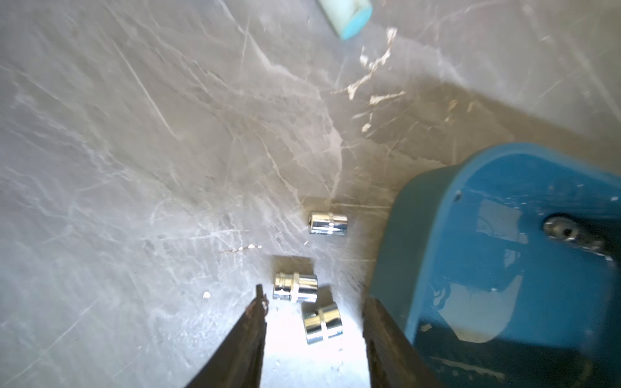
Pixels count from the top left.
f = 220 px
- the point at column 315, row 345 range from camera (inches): 6.3
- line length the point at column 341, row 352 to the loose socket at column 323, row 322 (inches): 1.6
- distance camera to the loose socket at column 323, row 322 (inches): 5.7
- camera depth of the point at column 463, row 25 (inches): 6.7
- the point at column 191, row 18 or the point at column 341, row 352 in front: point at column 191, row 18
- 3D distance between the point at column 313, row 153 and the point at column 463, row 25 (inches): 6.1
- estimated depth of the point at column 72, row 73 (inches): 5.1
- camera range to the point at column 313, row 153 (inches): 6.1
